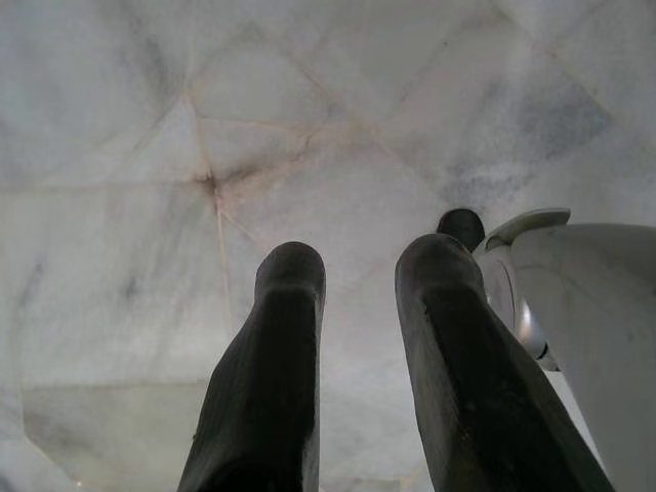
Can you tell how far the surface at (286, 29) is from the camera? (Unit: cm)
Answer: 58.1 cm
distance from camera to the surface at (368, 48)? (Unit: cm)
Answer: 57.4 cm
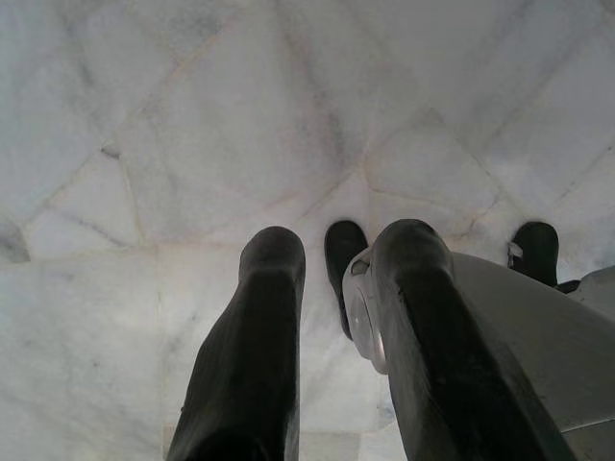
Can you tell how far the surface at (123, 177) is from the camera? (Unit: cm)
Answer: 60.6 cm
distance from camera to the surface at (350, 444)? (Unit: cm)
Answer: 64.0 cm
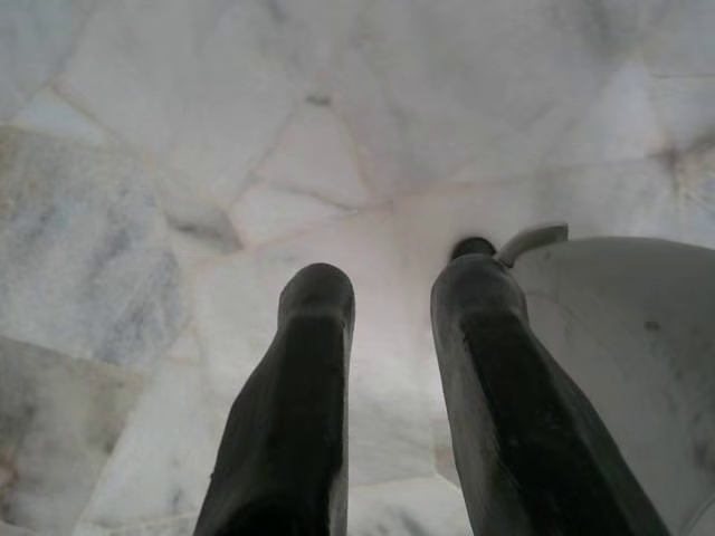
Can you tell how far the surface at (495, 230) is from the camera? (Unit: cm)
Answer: 58.4 cm
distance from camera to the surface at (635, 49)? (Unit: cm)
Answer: 54.6 cm
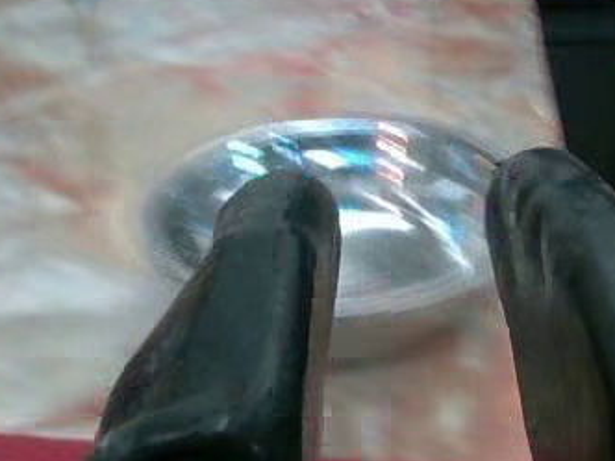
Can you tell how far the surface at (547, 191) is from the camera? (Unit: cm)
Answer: 8.3 cm
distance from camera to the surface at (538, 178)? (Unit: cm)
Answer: 8.7 cm
